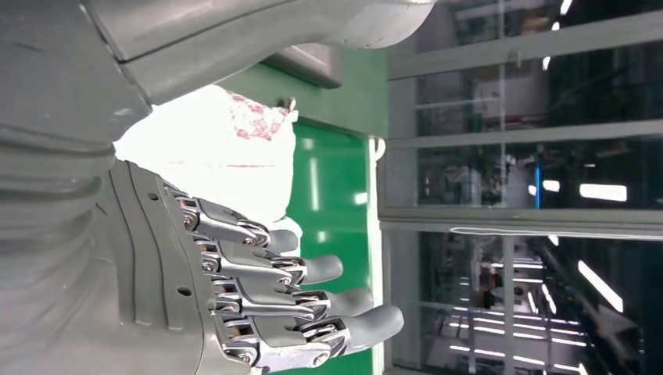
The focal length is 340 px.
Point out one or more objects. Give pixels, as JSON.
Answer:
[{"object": "belt", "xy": [327, 180]}]

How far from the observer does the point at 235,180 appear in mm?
351

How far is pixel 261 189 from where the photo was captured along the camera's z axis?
392 millimetres
